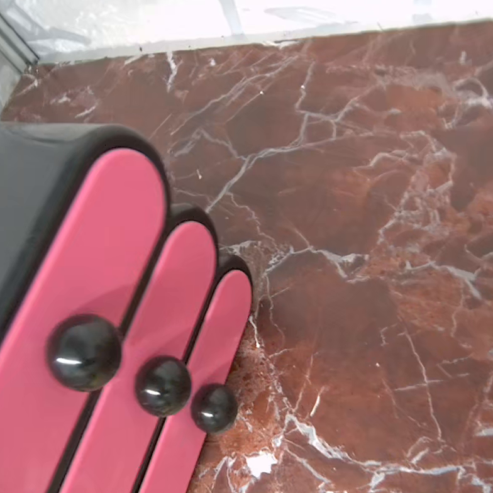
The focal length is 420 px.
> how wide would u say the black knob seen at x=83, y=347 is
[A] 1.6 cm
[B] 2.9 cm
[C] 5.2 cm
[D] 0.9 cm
B
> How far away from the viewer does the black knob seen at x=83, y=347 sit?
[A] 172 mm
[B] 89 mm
A
